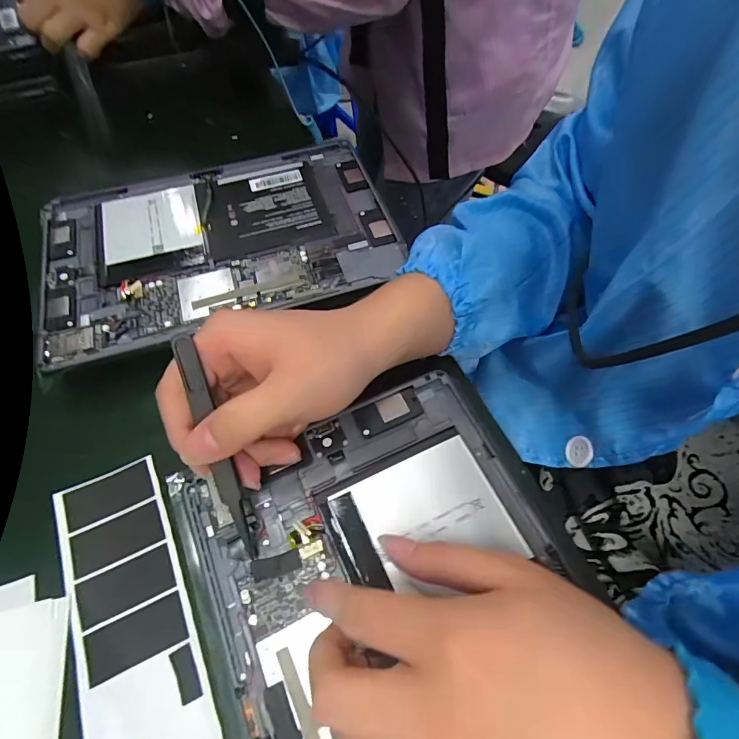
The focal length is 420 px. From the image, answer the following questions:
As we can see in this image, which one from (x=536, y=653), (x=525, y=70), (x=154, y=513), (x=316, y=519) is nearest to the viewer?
(x=536, y=653)

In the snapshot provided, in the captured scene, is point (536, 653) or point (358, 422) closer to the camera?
point (536, 653)

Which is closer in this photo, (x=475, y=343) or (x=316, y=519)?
(x=316, y=519)

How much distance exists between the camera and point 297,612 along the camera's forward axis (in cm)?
20.5

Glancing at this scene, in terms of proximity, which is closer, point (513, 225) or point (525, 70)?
point (513, 225)

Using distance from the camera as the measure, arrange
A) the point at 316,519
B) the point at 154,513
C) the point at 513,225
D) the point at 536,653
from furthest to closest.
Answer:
the point at 513,225 → the point at 154,513 → the point at 316,519 → the point at 536,653

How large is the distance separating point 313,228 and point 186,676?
29.5 cm

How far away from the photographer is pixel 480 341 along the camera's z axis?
0.28 m

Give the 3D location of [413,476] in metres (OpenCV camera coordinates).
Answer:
(0.025, 0.060, 0.237)

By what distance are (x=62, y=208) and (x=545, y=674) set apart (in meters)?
0.43

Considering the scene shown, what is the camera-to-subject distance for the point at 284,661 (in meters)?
0.20

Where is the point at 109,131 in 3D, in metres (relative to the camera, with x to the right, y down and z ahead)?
(-0.300, -0.275, 0.488)

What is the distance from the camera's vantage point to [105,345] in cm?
27.8

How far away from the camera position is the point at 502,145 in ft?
2.06

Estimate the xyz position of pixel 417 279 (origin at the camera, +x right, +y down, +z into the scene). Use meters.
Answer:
(0.029, -0.055, 0.261)

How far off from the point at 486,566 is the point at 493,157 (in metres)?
0.63

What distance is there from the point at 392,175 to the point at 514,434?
529 mm

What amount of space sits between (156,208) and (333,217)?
0.14 m

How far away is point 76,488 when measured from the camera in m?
0.26

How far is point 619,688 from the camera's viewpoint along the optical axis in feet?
0.44

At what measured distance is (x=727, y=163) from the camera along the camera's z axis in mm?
170

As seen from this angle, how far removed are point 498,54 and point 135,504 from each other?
59.5cm

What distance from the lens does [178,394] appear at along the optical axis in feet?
0.64
